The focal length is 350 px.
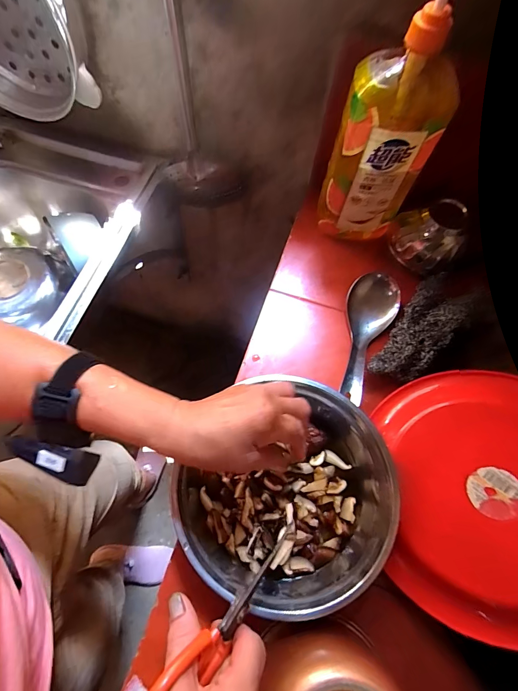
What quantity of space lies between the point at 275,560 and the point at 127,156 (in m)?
0.667

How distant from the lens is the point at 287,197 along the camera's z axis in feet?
2.134

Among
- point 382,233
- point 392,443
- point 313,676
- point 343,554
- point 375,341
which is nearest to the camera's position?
point 313,676

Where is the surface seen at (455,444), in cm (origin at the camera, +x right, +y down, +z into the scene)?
(20.6, 10.6, 37.8)

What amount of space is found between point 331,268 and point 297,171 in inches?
7.44

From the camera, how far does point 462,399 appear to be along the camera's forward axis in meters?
0.400

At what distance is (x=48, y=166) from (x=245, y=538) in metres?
0.691

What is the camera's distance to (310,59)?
439mm

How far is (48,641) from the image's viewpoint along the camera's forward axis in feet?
0.869

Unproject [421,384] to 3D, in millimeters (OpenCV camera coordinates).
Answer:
(189, 48, 421)

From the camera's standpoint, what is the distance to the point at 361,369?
1.439ft

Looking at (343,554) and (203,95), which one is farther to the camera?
(203,95)

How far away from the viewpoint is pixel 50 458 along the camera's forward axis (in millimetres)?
277

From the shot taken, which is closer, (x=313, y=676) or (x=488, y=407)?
(x=313, y=676)

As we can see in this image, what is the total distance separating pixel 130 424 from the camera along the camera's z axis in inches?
10.75

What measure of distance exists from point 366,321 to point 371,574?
0.291 meters

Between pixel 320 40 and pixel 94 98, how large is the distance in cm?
33.3

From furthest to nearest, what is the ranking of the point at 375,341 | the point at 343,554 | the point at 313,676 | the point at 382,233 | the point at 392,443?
the point at 382,233 > the point at 375,341 > the point at 392,443 > the point at 343,554 > the point at 313,676

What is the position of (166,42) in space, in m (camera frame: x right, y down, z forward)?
(-0.126, -0.405, 0.474)

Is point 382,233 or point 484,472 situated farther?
point 382,233

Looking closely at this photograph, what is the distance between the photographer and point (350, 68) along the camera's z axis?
44.5 cm

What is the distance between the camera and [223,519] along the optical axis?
362mm

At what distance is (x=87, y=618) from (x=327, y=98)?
0.836 metres
